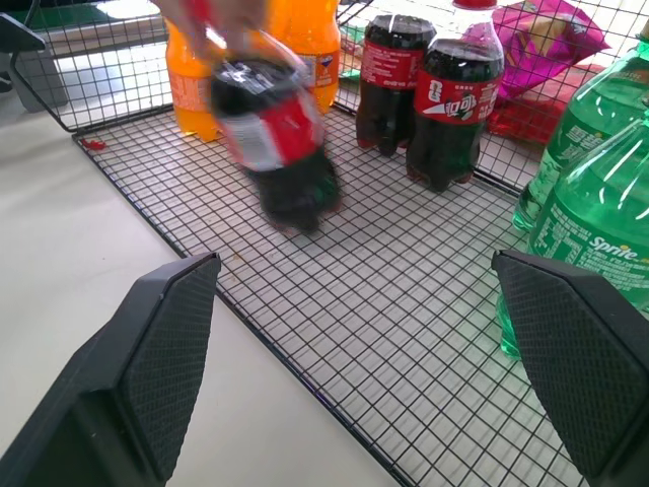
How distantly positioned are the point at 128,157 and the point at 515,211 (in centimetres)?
35.0

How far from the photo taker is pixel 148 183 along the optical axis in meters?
0.35

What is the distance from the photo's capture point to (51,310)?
0.804 feet

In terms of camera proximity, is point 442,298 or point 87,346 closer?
point 87,346

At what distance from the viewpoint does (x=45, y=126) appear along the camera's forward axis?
0.41 m

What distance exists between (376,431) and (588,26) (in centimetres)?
48.2

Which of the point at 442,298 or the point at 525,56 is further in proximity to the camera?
the point at 525,56

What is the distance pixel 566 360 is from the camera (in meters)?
0.07

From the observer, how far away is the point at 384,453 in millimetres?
197

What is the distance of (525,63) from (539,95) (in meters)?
0.04

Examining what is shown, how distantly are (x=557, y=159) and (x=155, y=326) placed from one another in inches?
11.43

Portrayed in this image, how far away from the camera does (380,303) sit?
268mm

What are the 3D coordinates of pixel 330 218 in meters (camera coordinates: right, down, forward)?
(0.009, -0.019, 0.330)

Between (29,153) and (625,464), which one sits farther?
(29,153)

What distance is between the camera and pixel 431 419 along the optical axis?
0.694 ft

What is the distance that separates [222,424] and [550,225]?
0.19 meters

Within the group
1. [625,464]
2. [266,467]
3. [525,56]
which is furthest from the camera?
[525,56]

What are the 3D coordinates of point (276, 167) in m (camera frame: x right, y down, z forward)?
(-0.028, -0.049, 0.262)

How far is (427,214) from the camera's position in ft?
1.13

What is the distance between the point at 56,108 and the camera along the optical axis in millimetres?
444

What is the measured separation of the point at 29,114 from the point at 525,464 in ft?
1.75

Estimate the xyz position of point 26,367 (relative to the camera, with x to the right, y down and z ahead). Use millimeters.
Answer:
(-160, 69, 217)

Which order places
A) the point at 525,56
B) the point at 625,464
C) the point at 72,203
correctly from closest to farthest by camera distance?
the point at 625,464 → the point at 72,203 → the point at 525,56
